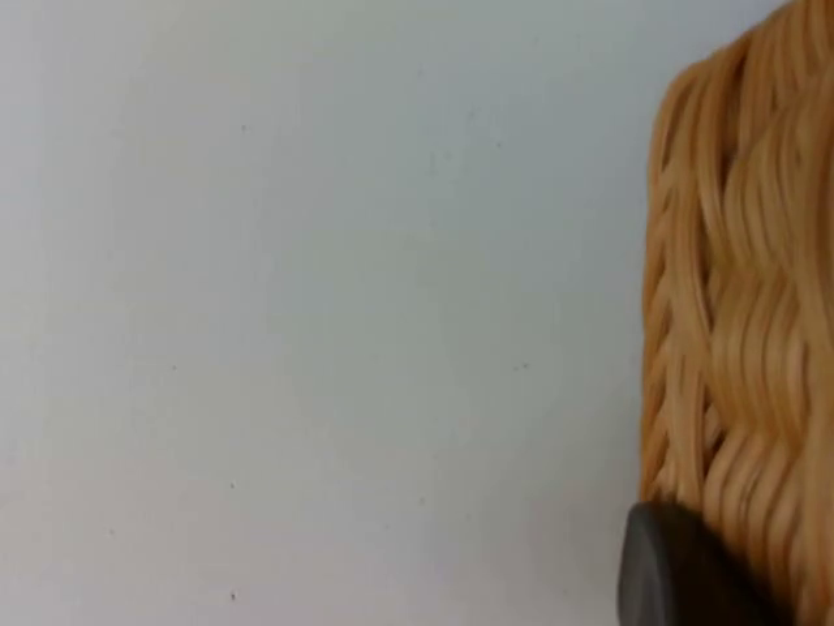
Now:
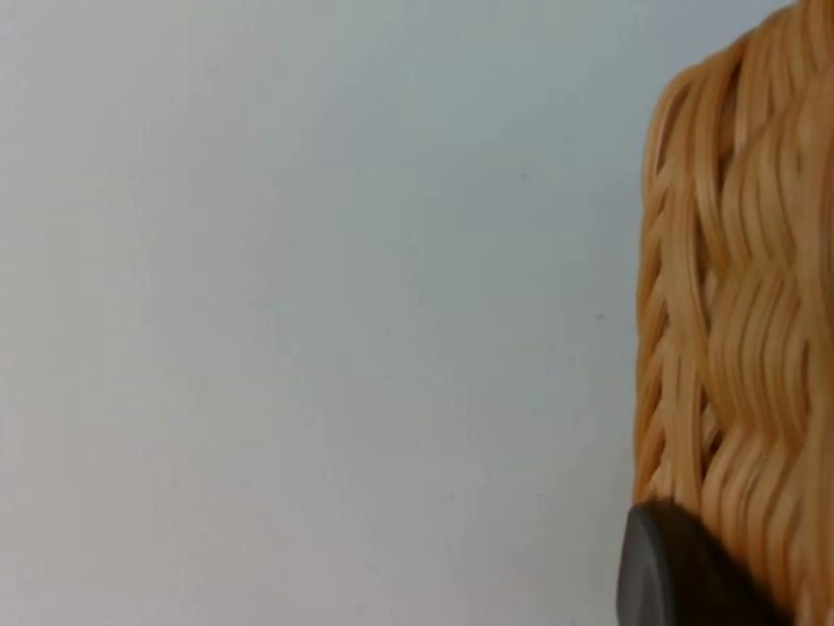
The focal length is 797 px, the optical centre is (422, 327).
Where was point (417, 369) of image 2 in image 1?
[452, 209]
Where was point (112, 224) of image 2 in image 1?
[28, 33]
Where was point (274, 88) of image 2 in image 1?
out of view
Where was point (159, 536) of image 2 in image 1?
[140, 438]
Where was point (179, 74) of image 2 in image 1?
out of view
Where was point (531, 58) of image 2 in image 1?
out of view
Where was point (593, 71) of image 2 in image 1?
out of view
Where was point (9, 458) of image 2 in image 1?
out of view
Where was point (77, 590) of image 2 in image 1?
[42, 510]
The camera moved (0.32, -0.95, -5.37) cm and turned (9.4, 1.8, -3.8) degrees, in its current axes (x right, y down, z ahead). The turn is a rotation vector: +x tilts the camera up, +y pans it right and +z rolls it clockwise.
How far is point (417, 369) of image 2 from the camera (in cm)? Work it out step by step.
Match in image 1: (452, 209)
Lens distortion: small
Corrected for the turn = (452, 209) rotated by (-9.4, -1.8, 3.8) degrees = (430, 342)
Disparity in y = 342 - 369 = -27 px
Pixels from centre = 342 - 327 = 15 px
Depth = (focal length × move down - pixels from centre × move ahead) / disparity = (797 × (-0.95) - 15 × (-5.37)) / (-27) = (-757.15 - (-80.55)) / (-27) = -676.6 / (-27) = 25.1 cm
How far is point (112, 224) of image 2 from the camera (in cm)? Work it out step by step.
Match in image 1: (28, 33)
Lens distortion: small
Corrected for the turn = (28, 33) rotated by (-9.4, -1.8, 3.8) degrees = (32, 146)
Disparity in x = 32 - 112 = -80 px
Pixels from centre = 32 - 422 = -390 px
Depth = (focal length × move right - pixels from centre × move ahead) / disparity = (797 × 0.32 - (-390) × (-5.37)) / (-80) = (255.04 - 2094.3) / (-80) = -1839.26 / (-80) = 23.0 cm
